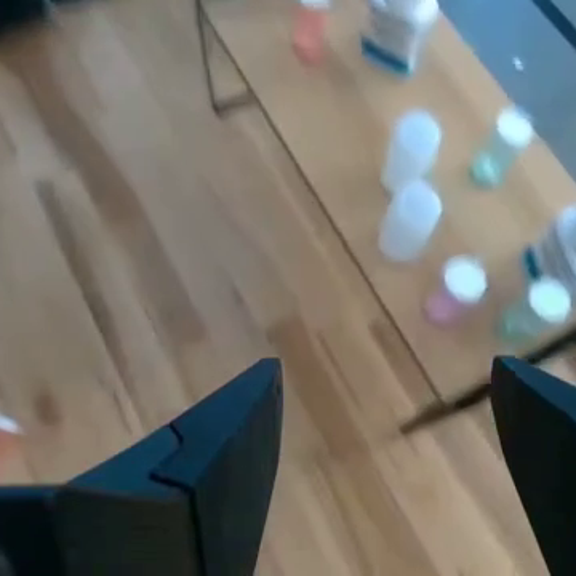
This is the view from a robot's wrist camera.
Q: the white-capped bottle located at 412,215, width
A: Roughly 3.0 cm.
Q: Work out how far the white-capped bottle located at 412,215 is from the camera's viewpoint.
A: It's about 32.5 cm away.
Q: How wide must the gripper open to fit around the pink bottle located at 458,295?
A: Something like 2.4 cm.
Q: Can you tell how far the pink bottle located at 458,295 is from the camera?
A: Roughly 30.9 cm from the viewpoint.
